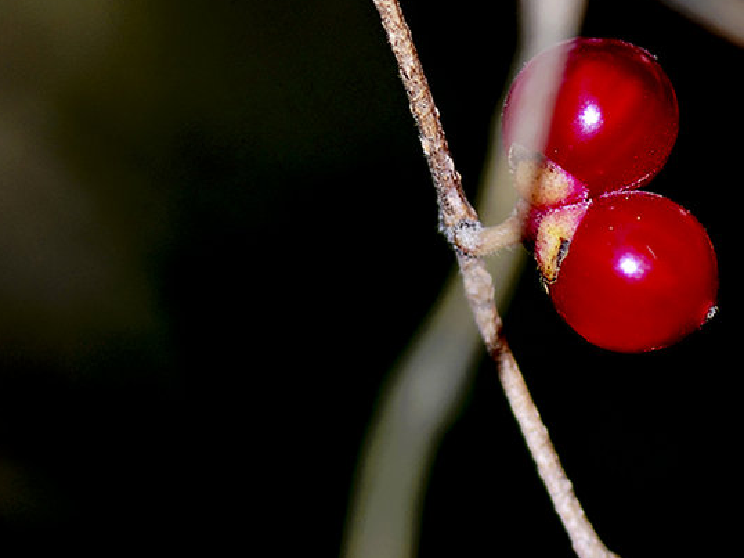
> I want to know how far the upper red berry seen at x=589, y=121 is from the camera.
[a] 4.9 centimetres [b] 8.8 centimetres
[a] 4.9 centimetres
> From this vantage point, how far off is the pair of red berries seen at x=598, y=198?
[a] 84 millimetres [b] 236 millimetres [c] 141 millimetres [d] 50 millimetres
[d] 50 millimetres
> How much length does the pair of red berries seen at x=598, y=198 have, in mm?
12 millimetres.
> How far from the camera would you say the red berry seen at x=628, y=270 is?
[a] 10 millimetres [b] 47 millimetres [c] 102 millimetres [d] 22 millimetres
[b] 47 millimetres
